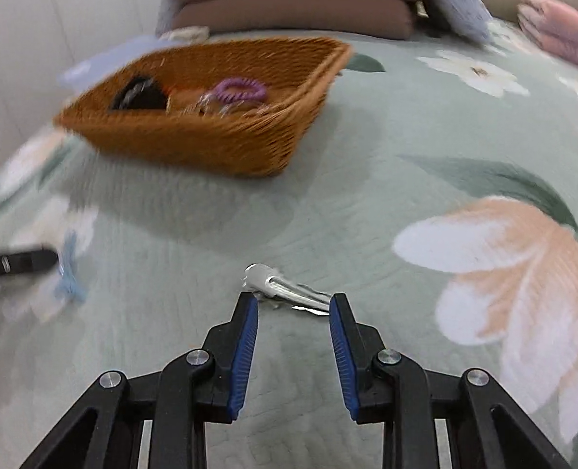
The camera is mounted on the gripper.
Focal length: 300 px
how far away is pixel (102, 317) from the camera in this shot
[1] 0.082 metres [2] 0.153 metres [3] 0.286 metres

2

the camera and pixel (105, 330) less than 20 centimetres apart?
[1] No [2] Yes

2

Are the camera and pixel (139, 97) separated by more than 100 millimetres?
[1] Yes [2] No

1

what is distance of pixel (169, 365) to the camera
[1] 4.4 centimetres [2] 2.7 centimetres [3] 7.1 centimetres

3

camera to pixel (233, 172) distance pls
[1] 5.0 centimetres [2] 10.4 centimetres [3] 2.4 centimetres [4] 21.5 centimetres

4

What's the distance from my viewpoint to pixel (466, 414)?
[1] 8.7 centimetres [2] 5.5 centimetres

2

